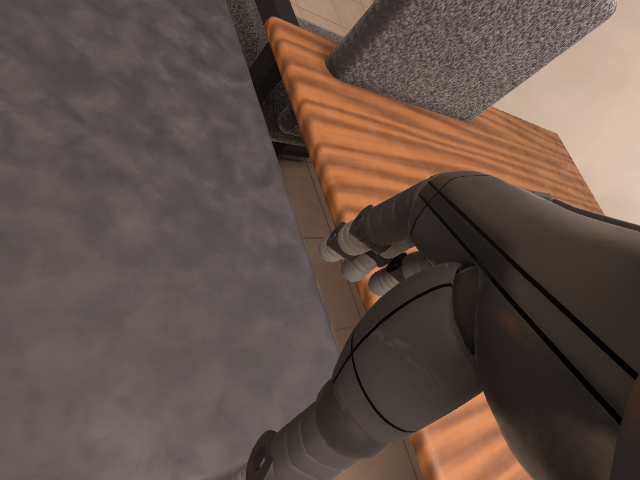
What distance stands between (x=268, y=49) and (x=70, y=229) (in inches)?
27.83

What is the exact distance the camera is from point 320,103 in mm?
885

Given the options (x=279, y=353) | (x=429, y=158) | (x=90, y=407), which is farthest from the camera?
(x=429, y=158)

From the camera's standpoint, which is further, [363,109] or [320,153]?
[363,109]

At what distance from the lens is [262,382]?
46.6 centimetres

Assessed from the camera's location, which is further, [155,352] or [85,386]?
[155,352]

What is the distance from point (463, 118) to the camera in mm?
1337

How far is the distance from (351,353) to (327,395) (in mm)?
15

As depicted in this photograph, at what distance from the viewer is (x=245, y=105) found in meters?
0.657

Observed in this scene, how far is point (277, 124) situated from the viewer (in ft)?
3.687

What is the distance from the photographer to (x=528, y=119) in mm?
2585

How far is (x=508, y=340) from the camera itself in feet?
0.199

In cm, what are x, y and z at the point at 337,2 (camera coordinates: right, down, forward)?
(12.6, -170.7, 302.9)

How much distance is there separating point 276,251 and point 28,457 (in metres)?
0.329

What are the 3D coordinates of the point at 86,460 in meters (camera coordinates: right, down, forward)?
(-0.189, 0.179, 0.341)

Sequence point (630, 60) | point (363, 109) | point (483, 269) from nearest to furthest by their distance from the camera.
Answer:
point (483, 269) → point (363, 109) → point (630, 60)

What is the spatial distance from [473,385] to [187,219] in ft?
1.530

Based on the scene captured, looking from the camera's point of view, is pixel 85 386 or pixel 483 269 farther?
pixel 85 386

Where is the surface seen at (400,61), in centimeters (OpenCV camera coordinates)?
(18.8, -41.6, 98.3)

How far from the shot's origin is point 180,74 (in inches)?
23.63

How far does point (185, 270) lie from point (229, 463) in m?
0.202

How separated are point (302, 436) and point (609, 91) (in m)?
2.811

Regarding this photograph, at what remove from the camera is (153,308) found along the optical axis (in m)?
0.429
